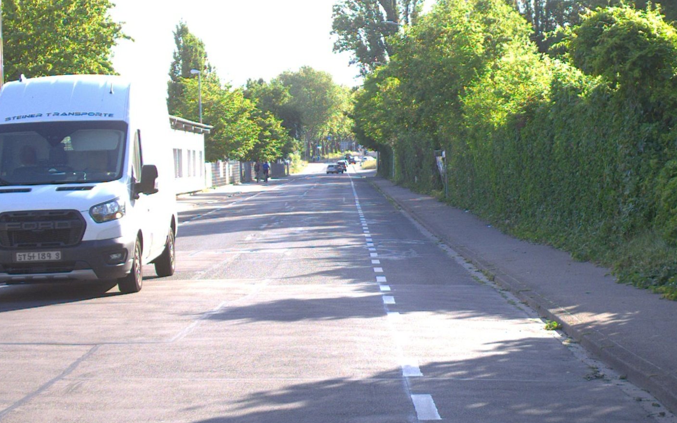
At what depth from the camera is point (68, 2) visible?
46.2 m

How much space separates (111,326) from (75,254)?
3.32 meters

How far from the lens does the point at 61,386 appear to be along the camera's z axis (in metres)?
11.9

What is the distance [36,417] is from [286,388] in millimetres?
1916

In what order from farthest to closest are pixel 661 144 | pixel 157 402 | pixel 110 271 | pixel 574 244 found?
pixel 574 244 → pixel 661 144 → pixel 110 271 → pixel 157 402

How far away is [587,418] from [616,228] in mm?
15018

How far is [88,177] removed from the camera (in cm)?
2051

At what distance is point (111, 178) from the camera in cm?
2163

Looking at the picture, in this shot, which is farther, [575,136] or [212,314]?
[575,136]

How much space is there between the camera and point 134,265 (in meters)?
19.4

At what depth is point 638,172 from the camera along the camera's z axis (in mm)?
22799

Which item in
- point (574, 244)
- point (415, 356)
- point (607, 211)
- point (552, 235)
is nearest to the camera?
point (415, 356)

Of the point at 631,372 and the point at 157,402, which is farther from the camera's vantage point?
the point at 631,372

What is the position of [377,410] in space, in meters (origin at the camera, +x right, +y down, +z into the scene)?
(0.25, 1.26, 10.53)

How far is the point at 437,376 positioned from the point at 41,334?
4.88m

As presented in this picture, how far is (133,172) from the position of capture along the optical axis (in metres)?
21.5

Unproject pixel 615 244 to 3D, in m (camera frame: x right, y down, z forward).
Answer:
(4.02, 0.48, 23.99)

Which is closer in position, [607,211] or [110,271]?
[110,271]

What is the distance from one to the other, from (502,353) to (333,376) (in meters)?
1.95

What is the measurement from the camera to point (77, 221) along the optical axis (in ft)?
63.6

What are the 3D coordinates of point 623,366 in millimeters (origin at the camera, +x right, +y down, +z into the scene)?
(2163, 1170, 12532)

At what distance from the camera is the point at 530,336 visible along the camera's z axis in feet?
49.9

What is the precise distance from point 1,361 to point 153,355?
4.09 feet
